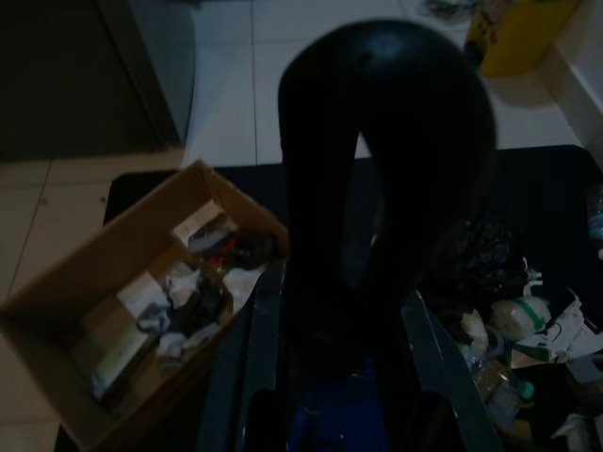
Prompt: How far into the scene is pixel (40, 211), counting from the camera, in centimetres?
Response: 78.3

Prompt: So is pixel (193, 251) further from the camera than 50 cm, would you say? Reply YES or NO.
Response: YES

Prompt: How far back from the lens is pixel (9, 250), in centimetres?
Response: 73.4

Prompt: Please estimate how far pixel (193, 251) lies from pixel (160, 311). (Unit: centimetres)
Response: 11.1

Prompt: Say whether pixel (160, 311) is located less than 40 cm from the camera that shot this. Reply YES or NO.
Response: NO

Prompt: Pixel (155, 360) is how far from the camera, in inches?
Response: 23.4

